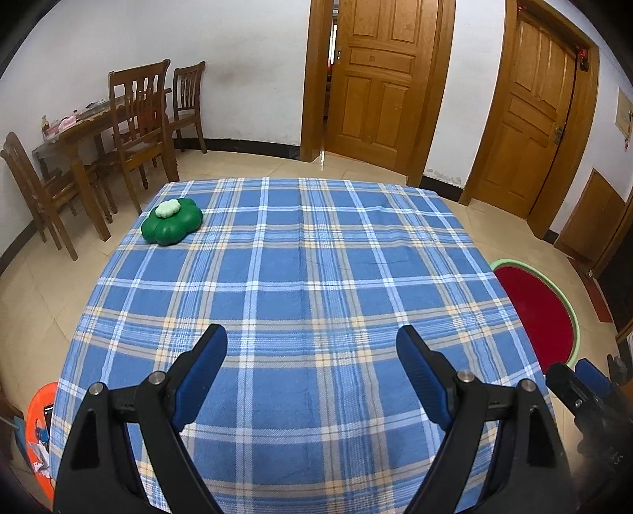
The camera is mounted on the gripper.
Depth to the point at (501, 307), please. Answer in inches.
~9.7 in

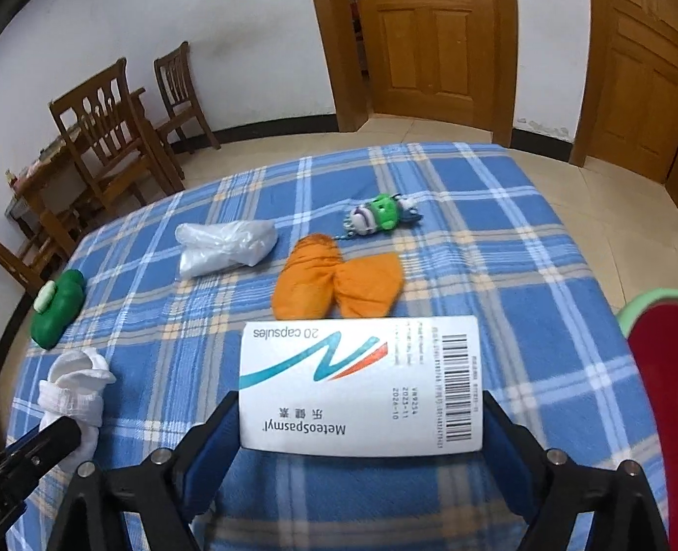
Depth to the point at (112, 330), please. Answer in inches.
~7.5 in

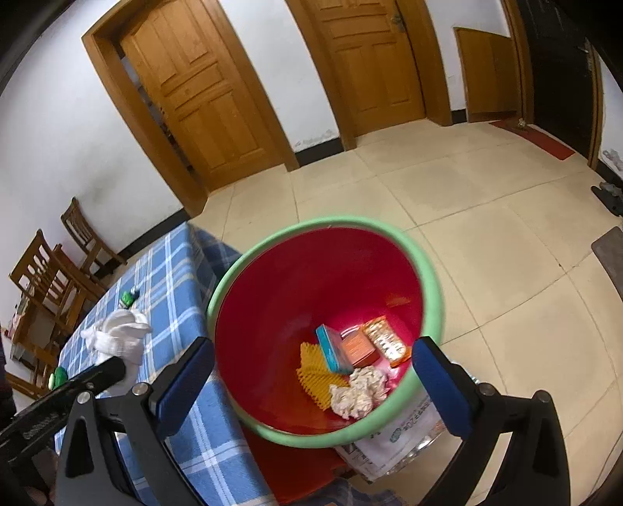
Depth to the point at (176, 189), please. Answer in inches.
~62.8 in

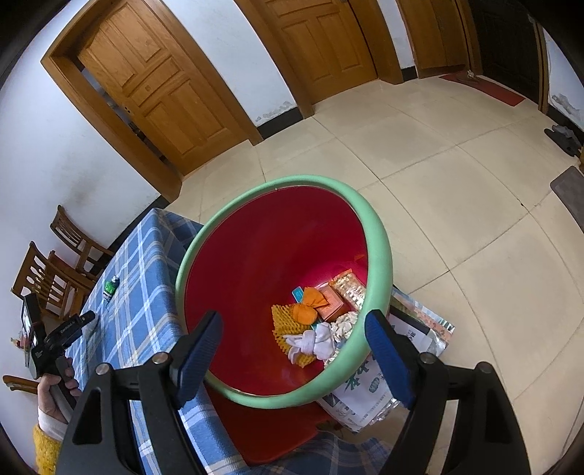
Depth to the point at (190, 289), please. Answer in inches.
~10.4 in

